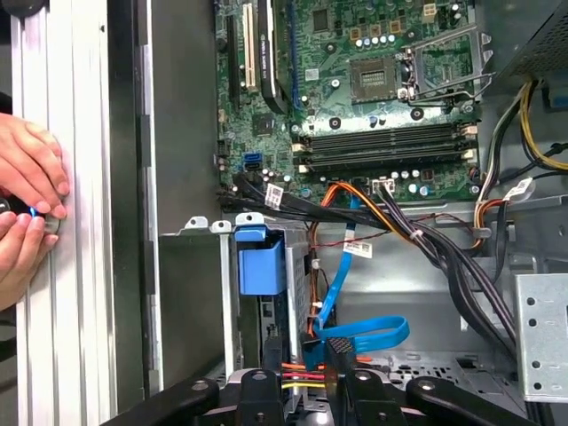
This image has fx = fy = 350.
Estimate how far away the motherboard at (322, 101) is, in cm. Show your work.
True span ~ 24.5 cm
Endpoints: (218, 101), (474, 101)
Span in the image = 474 - 218 = 256 px
Depth = focal length * true span / span in the image = 350 * 24.5 / 256 = 33.5 cm
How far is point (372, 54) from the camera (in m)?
0.33
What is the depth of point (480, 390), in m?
0.26
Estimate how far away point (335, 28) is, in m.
0.34
